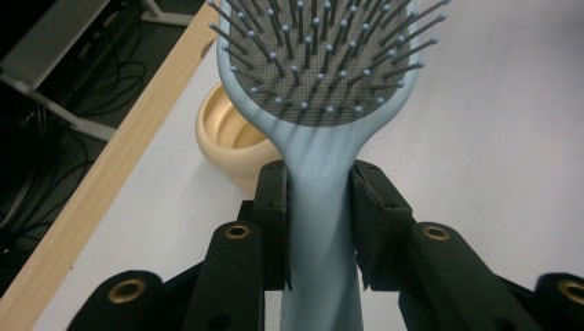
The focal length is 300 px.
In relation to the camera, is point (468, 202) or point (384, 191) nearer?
point (384, 191)

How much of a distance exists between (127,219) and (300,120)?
32.9 centimetres

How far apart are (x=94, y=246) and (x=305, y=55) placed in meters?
0.367

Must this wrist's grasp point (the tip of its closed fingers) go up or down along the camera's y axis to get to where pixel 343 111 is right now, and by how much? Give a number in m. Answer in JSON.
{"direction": "up", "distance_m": 0.025}

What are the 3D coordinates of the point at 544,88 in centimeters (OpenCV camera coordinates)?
(24.5, -7.4, 28.7)

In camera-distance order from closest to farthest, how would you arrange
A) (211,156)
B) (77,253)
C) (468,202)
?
(211,156), (468,202), (77,253)

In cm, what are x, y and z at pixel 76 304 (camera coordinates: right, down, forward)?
(-23.2, 14.9, 31.9)

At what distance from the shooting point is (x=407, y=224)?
0.246 feet

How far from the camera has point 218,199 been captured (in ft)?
1.080

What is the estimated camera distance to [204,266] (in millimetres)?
59

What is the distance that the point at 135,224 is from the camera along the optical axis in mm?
343

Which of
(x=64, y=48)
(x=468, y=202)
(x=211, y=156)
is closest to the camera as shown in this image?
(x=211, y=156)

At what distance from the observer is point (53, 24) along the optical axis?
51.99 inches

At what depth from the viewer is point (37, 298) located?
35.9 centimetres

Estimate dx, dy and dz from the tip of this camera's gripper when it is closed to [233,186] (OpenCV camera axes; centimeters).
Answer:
(-7.4, 1.6, 21.7)

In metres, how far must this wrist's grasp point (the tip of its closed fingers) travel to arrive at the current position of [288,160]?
0.022

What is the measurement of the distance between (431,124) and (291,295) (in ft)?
0.869

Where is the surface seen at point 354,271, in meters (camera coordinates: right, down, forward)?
(0.020, 0.033, 0.093)

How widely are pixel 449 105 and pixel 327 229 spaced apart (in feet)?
0.897

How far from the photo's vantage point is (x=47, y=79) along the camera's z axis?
5.032ft

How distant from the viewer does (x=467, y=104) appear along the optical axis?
0.301 meters

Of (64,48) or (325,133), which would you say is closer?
(325,133)

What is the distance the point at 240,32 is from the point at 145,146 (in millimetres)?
377

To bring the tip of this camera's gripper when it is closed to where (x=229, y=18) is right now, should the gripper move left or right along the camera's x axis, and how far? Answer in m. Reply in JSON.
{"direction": "left", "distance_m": 0.029}

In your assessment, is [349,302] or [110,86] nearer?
[349,302]

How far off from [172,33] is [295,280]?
185.0 cm

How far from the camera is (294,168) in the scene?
96 millimetres
